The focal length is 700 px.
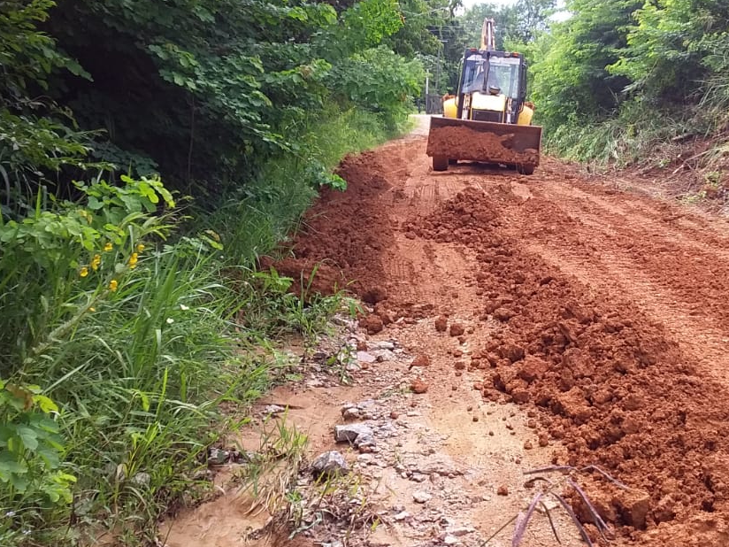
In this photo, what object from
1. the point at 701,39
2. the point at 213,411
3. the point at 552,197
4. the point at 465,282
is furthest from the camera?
the point at 701,39

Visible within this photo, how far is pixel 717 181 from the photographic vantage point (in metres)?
11.1

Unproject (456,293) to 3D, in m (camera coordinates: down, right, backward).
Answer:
(0.17, 0.79, -5.89)

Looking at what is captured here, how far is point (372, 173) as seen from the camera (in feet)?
38.7

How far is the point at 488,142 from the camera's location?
12931mm

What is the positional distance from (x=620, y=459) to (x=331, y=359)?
2064 millimetres

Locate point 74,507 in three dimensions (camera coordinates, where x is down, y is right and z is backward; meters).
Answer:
(0.88, -1.09, -2.76)

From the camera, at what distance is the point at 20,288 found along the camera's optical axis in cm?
313

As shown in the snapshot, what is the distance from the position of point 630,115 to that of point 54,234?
15.2 metres

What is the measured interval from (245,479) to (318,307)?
2.08 m

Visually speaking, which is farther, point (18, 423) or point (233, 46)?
point (233, 46)

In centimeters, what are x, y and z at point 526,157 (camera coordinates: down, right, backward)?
(-216, 304, -1279)

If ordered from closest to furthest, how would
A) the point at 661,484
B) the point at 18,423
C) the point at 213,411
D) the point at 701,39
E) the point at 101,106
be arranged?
the point at 18,423 → the point at 661,484 → the point at 213,411 → the point at 101,106 → the point at 701,39

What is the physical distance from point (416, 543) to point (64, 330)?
5.50ft

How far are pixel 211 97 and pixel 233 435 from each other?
249cm

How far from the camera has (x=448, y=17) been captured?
2330 cm

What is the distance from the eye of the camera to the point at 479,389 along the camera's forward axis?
4.22m

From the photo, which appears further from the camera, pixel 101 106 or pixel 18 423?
pixel 101 106

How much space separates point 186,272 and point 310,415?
119 cm

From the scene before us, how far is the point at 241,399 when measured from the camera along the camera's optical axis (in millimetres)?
3929

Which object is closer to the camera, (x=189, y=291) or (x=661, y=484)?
(x=661, y=484)

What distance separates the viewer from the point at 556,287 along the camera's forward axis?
218 inches

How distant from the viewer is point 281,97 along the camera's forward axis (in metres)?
5.82
